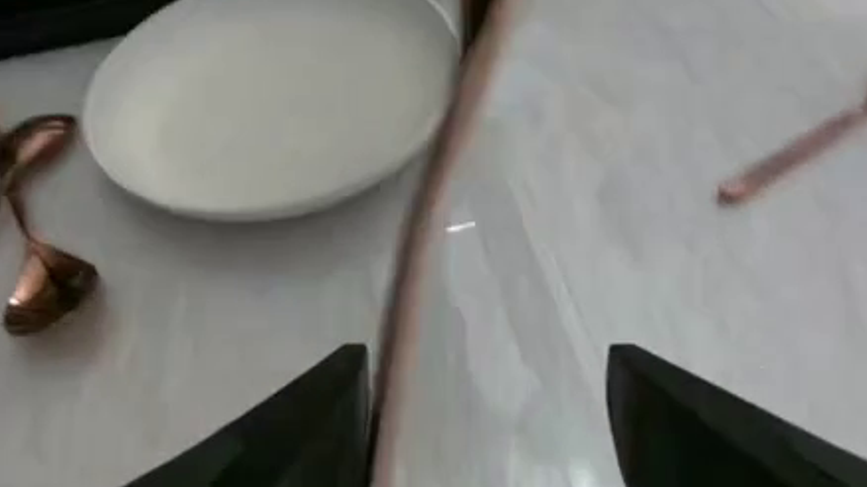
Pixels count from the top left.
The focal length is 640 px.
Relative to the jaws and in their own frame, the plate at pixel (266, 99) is 101 mm left, 12 mm up and 260 mm forward.
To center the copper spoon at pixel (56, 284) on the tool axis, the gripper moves 172 mm left and 52 mm down.
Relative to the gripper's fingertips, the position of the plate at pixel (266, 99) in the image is higher.
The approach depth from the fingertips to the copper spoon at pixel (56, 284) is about 154 mm.
